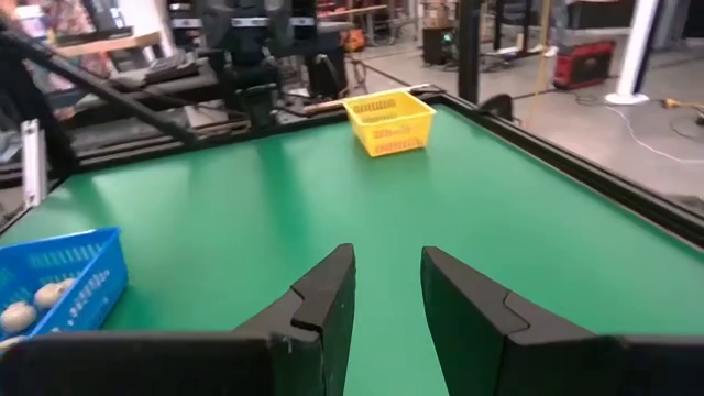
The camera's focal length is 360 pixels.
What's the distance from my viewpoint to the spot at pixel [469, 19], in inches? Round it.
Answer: The depth is 77in.
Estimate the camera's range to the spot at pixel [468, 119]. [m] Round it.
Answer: I'd estimate 0.63m.
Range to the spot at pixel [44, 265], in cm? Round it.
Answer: It's roughly 35cm from the lens.
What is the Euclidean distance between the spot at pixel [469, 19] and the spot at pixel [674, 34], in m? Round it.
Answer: The distance is about 2.18m.
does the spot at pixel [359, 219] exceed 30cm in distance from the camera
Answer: yep
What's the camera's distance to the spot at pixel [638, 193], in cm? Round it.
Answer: 36cm or so.
